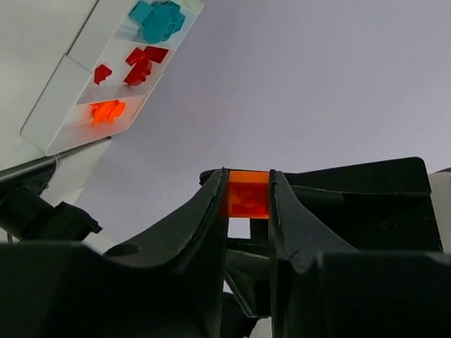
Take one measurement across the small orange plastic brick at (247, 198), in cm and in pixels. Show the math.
True size ~ 1.6 cm
Opposite edges: (247, 171), (247, 217)
Size in pixels = 217 - 171 = 46 px
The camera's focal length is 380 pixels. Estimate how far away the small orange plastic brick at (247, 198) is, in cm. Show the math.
Distance = focal length * true size / size in pixels = 380 * 1.6 / 46 = 13.2 cm
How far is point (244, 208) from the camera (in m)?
0.134
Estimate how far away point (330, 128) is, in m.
0.782
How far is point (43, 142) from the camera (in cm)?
49.2
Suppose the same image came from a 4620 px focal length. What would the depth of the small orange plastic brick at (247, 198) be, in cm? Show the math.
Distance = focal length * true size / size in pixels = 4620 * 1.6 / 46 = 160.7 cm
